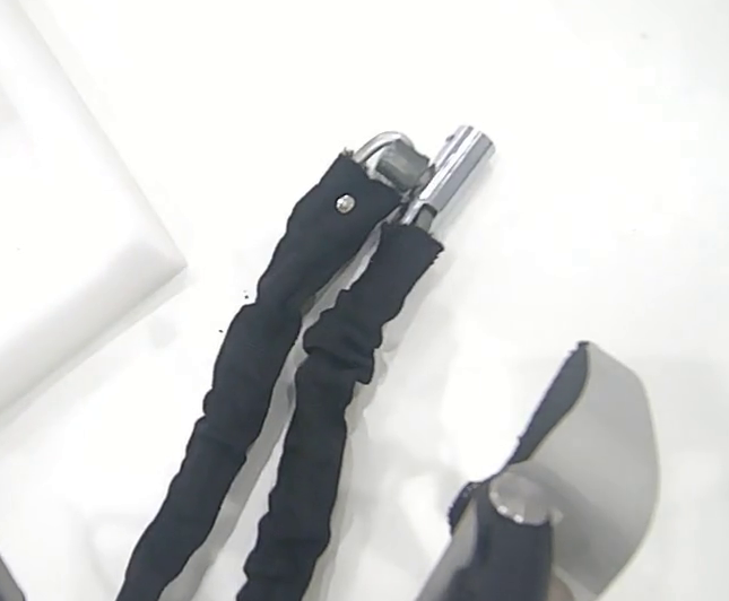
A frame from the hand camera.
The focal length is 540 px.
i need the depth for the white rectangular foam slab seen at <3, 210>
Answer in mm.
255
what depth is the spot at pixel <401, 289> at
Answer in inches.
9.0
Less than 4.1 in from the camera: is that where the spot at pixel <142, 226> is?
No.
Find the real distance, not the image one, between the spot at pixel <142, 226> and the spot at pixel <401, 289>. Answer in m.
0.113
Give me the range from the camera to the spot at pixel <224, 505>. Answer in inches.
9.3
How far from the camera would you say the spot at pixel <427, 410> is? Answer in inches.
9.4
